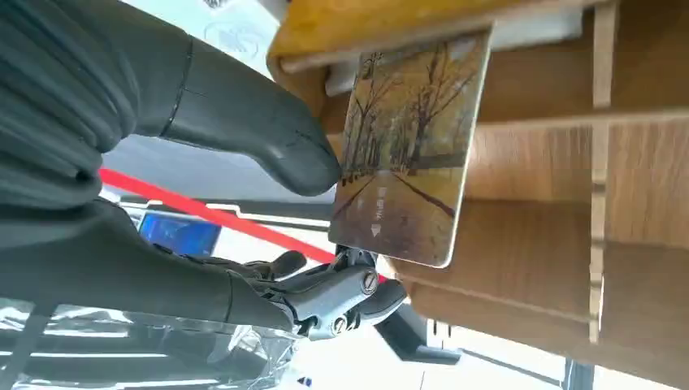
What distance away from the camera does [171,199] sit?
76.7cm

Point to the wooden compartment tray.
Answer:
(536,236)

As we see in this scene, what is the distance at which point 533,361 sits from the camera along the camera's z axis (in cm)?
294.8

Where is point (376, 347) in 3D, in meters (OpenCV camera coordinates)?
(0.279, 1.334, 3.119)

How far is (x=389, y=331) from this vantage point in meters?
1.139

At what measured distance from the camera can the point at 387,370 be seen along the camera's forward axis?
321.6cm

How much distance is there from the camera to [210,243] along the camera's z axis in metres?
5.463

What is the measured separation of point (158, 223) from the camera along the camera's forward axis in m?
7.281

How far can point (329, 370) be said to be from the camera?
3117 millimetres

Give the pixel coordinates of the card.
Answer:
(407, 155)

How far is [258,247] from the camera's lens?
14.793 feet
